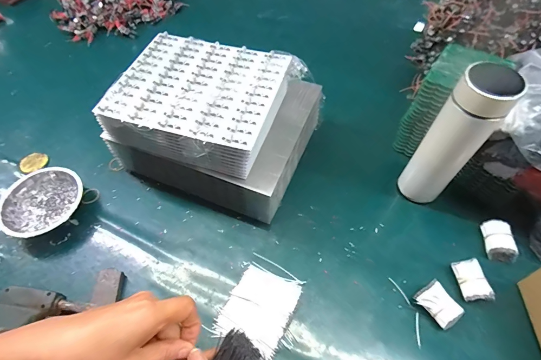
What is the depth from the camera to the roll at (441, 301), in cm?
42.5
